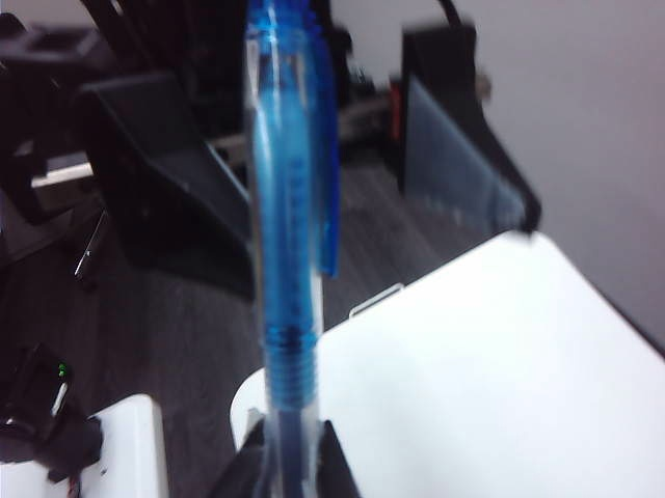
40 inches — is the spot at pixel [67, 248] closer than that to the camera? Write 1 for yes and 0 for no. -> 0
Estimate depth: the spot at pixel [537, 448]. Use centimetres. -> 46 centimetres
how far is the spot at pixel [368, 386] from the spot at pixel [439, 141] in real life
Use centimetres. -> 46 centimetres
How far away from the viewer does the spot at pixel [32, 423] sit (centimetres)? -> 43 centimetres
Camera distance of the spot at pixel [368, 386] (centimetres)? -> 57 centimetres
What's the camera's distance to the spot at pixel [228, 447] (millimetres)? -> 1337 millimetres
